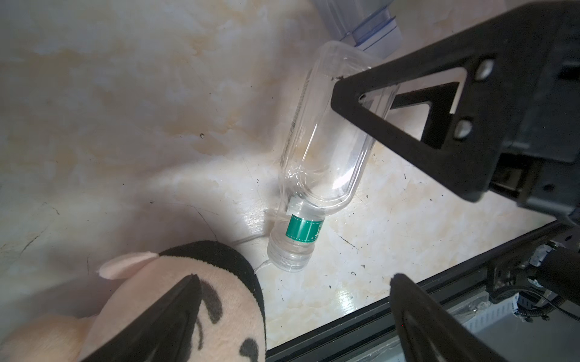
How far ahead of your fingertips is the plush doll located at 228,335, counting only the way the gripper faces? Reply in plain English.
That'd be 0.007 m.
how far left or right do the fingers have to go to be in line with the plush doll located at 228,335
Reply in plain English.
Probably 0.038 m left.
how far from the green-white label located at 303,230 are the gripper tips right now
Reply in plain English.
The fingertips are 0.058 m from the green-white label located at 303,230.
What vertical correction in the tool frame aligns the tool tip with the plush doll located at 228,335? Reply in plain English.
0.049 m down in the wrist view.
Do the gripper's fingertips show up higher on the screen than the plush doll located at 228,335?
Yes.
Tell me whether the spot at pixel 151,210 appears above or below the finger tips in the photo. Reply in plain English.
The spot at pixel 151,210 appears above the finger tips in the photo.
